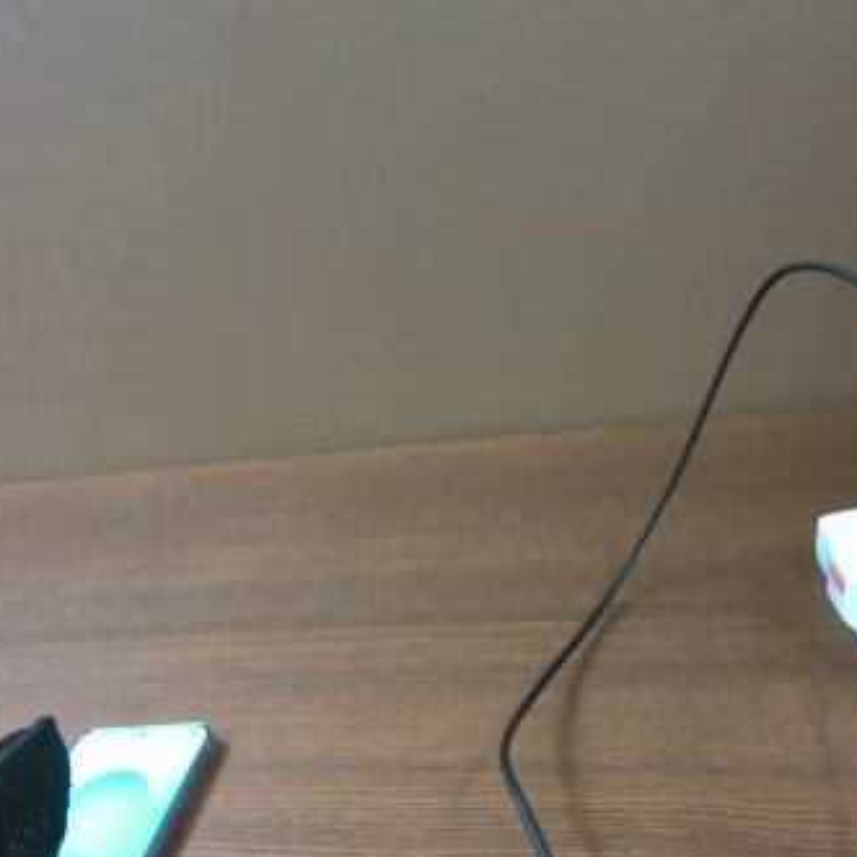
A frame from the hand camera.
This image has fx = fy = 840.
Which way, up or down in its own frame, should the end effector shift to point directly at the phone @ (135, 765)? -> down
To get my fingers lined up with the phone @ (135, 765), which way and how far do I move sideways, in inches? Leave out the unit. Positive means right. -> -5.8
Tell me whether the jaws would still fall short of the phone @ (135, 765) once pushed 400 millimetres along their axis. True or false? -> False.
